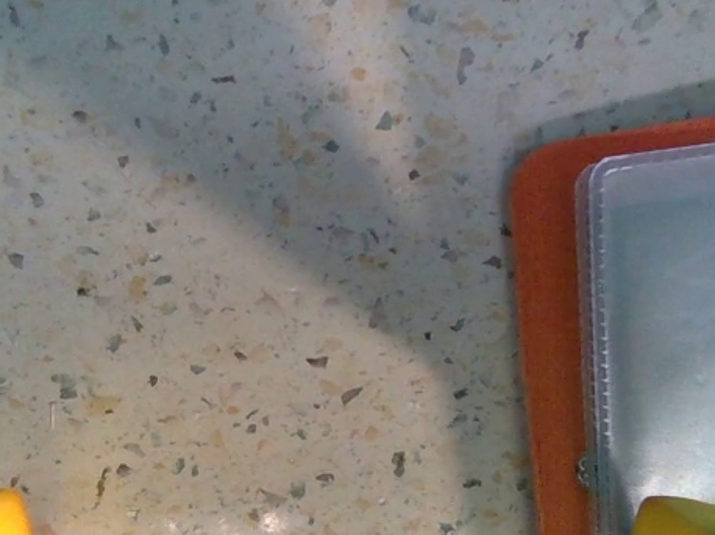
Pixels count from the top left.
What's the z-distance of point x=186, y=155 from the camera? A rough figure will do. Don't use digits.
Eighty-eight millimetres.
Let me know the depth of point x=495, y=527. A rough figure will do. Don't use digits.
One hundred one millimetres.
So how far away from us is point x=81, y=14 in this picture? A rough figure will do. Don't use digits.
Eighty-four millimetres.
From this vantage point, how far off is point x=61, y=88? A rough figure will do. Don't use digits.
Eighty-five millimetres.
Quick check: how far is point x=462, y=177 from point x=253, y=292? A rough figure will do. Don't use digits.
Thirty-six millimetres.
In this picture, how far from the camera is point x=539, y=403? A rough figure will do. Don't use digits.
Ninety-eight millimetres.
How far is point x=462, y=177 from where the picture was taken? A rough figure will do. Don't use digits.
Ninety-three millimetres.
